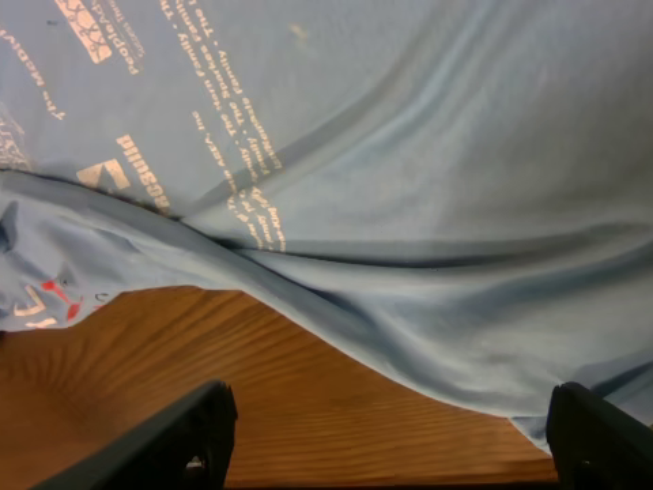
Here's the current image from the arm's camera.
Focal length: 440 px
Give me the in-plane correction for aiming the gripper at the fabric seen at x=505, y=184. A rough figure will do.
Answer:
0.05 m right, then 0.01 m up
What is the depth gap between the gripper fingertips and the fabric seen at x=505, y=184, along the approach direction only? A rough figure will do.
Answer:
0.12 m
